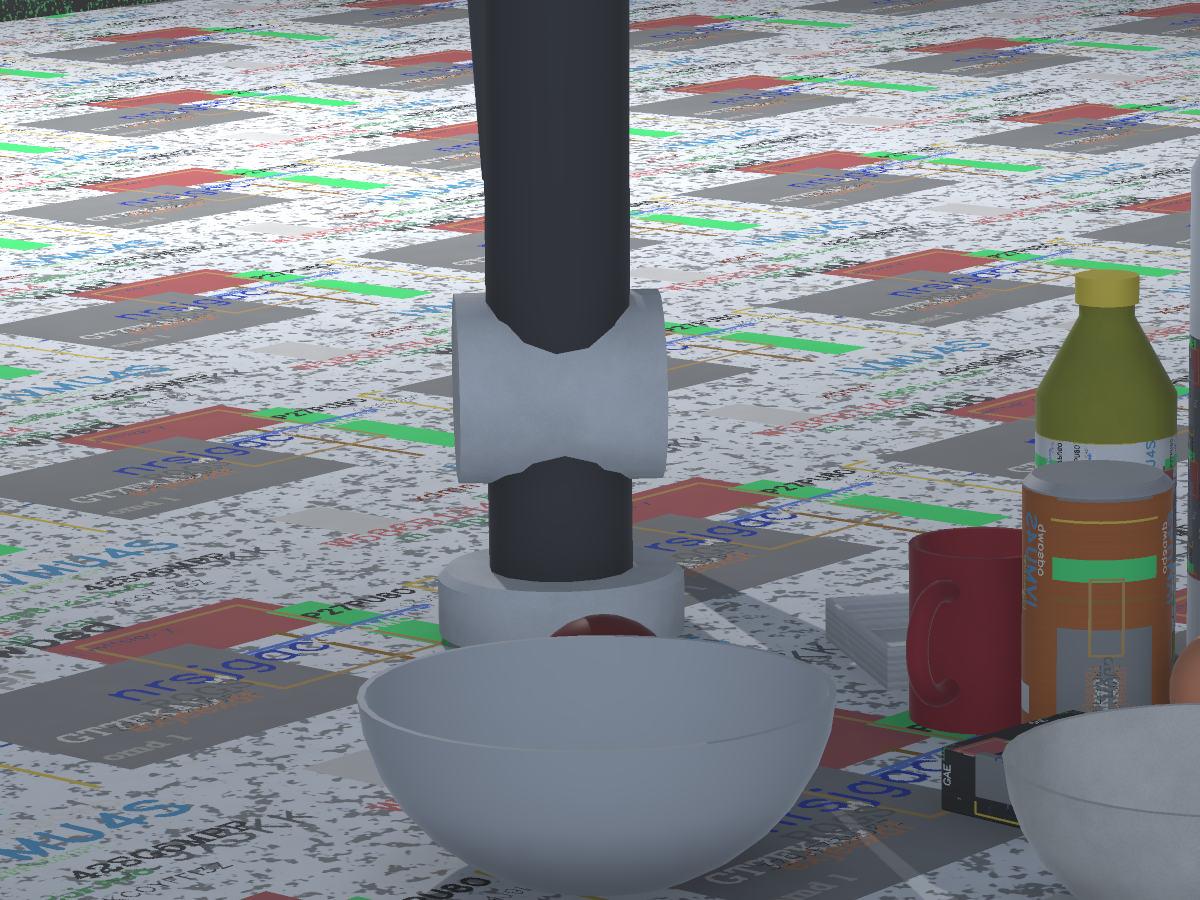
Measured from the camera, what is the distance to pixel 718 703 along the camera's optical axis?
6.756 feet

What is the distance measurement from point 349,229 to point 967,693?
1560 millimetres

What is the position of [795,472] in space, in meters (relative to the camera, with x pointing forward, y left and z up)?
(2.775, -0.110, -0.013)

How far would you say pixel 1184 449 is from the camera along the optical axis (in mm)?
2825

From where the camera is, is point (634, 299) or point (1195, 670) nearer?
point (1195, 670)

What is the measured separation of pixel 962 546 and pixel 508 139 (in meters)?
0.287

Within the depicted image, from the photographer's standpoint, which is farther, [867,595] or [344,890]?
[867,595]

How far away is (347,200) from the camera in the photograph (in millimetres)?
3836

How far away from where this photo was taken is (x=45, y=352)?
3.189m

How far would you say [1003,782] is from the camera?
2.047 metres

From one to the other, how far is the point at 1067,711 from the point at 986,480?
630 mm

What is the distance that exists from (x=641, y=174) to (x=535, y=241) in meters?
1.652

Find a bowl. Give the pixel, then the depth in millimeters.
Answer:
[597,794], 1896 millimeters

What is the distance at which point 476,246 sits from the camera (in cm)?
360.0

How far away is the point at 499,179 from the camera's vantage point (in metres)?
2.310

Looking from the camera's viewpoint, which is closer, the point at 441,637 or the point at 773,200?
the point at 441,637

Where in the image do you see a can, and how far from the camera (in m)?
[1096, 587], 2.134 m

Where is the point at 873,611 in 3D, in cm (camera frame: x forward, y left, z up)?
(238.2, -13.3, -7.8)

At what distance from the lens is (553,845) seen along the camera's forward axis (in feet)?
6.278
